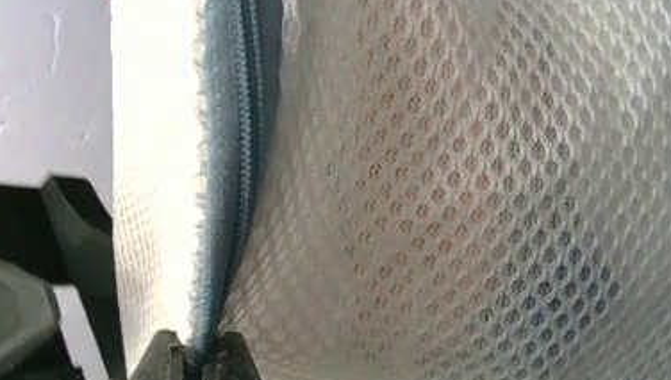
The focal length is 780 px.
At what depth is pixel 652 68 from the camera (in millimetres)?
153

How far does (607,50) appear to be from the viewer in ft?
0.497

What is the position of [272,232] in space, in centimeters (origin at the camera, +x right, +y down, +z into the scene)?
(-1.1, 0.8, 13.3)

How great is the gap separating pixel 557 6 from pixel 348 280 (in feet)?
0.210

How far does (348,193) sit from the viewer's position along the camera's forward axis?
13.8cm

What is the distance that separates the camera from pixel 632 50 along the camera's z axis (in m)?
0.152

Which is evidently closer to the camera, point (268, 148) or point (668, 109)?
point (268, 148)

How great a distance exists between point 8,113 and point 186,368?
2.314ft

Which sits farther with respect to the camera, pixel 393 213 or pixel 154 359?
pixel 393 213

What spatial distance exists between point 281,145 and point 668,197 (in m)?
0.077

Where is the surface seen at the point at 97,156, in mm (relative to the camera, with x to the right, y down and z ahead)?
(-246, -35, 779)

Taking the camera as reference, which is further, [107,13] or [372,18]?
[107,13]

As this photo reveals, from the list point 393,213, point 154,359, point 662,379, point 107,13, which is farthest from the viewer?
point 107,13

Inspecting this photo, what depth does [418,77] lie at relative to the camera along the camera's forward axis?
5.53 inches

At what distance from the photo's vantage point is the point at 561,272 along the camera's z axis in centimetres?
15.1

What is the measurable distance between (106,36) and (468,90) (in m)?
0.697

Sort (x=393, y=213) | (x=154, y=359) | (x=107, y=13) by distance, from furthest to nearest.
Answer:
(x=107, y=13) > (x=393, y=213) > (x=154, y=359)

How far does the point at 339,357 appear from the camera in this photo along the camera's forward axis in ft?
0.491

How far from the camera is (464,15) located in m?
0.143

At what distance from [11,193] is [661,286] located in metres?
0.264

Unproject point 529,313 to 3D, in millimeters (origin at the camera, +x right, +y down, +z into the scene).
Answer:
(37, 24, 152)

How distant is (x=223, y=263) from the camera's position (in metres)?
0.129
